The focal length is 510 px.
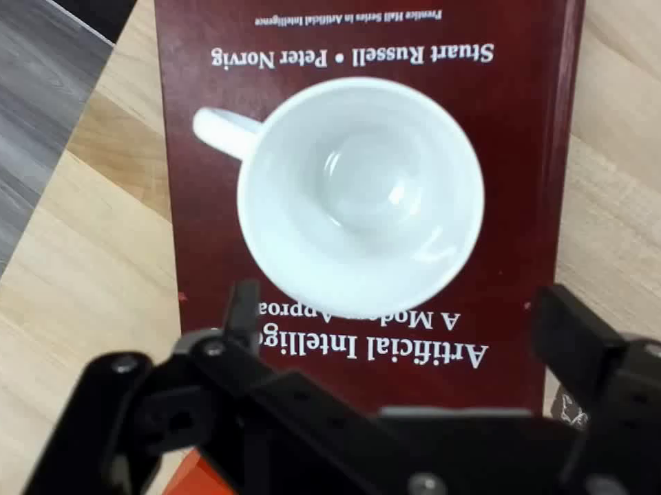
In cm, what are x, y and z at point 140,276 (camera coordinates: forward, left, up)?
(31.7, 12.1, -1.9)

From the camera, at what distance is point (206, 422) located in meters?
0.115

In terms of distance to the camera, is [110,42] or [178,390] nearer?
[178,390]

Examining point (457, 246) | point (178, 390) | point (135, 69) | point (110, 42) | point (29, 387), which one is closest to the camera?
point (178, 390)

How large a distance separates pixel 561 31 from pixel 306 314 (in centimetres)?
17.8

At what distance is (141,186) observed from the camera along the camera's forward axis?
30.3 centimetres

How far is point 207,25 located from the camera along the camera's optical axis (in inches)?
9.57

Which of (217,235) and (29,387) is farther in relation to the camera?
(29,387)

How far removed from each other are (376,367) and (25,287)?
9.43 inches

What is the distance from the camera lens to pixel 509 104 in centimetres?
23.6

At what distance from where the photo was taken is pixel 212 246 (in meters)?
0.267

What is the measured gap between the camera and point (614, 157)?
27.0 centimetres

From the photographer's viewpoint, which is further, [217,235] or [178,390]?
[217,235]

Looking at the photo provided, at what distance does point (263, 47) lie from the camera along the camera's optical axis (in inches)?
9.55

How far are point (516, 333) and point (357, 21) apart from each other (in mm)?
170

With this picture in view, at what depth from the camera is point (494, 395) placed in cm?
26.6

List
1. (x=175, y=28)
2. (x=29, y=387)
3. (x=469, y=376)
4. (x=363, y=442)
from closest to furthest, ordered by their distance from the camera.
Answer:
1. (x=363, y=442)
2. (x=175, y=28)
3. (x=469, y=376)
4. (x=29, y=387)

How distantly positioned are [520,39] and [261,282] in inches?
6.66

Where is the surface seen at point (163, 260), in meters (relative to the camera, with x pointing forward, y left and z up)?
(0.312, 0.105, -0.008)

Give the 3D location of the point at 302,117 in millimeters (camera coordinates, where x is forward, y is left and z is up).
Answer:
(158, 9, 41)

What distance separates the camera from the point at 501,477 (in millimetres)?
83

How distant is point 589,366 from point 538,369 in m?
0.137

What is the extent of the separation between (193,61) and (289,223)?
0.108 meters
